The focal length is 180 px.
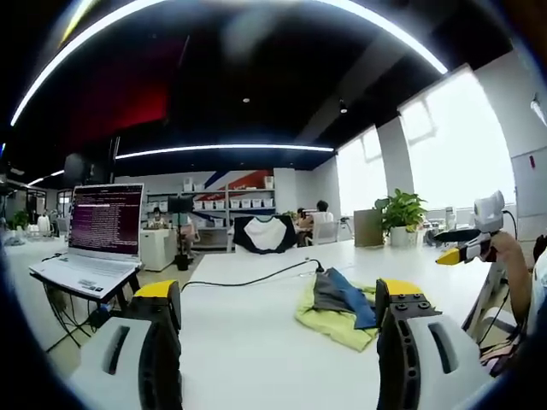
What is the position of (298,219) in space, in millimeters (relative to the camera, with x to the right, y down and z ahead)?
(388, 354, 3682)

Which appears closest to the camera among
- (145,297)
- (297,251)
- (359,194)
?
(145,297)

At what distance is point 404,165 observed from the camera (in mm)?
2421

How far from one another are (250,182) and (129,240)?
520.5 centimetres

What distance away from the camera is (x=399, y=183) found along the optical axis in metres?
2.56

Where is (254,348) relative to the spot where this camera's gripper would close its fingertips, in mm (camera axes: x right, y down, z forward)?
(-45, 221, 127)

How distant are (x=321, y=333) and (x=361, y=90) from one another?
9.724 ft

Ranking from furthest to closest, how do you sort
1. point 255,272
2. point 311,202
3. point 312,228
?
point 311,202 → point 312,228 → point 255,272

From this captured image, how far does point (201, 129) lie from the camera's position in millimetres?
3242

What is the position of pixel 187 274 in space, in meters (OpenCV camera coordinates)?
(-1.627, 1.268, 2.689)

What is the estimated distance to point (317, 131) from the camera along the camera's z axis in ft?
12.14

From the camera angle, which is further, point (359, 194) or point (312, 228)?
point (359, 194)

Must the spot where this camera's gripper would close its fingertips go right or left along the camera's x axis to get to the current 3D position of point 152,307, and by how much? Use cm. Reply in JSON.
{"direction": "left", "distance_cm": 6.4}

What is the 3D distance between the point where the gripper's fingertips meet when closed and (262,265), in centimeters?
79.9

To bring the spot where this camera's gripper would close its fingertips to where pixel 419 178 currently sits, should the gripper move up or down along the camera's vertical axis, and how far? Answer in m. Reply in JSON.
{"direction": "up", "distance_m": 0.425}

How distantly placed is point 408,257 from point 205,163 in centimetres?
555.9

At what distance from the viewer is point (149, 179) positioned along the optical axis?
506.6 cm

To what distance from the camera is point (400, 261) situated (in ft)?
2.17

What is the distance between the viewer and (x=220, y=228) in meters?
5.12

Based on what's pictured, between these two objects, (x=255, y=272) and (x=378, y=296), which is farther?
(x=255, y=272)

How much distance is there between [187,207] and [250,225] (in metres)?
2.82

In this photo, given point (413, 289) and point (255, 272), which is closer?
point (413, 289)

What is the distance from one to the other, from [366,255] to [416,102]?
2.80 meters

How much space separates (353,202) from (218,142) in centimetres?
354.4

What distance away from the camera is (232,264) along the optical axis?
0.89 meters

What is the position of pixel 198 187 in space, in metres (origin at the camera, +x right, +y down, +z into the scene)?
(-2.526, -0.475, 5.188)

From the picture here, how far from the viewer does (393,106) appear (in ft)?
7.81
